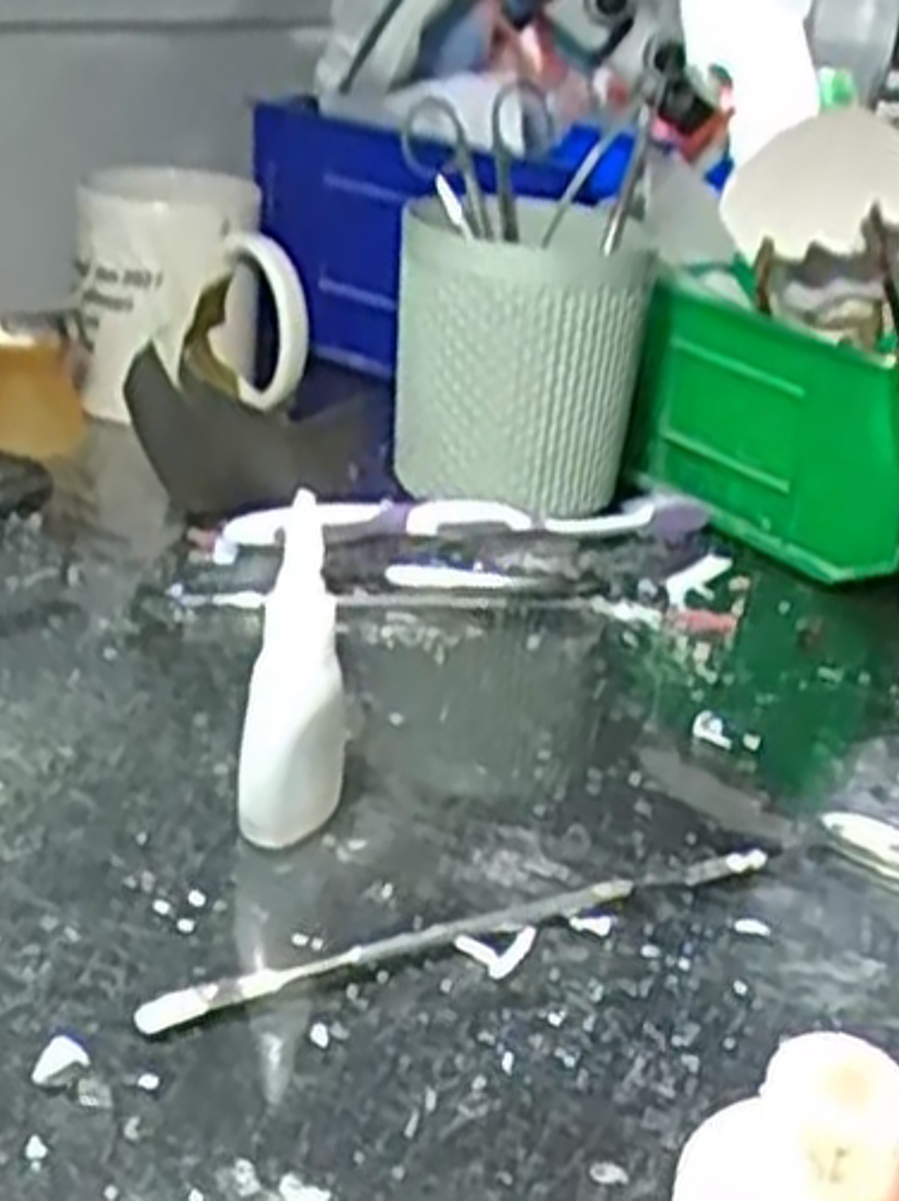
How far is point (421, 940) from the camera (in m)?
0.393
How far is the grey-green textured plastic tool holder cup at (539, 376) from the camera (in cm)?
65.8
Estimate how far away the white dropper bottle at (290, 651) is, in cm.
41.8
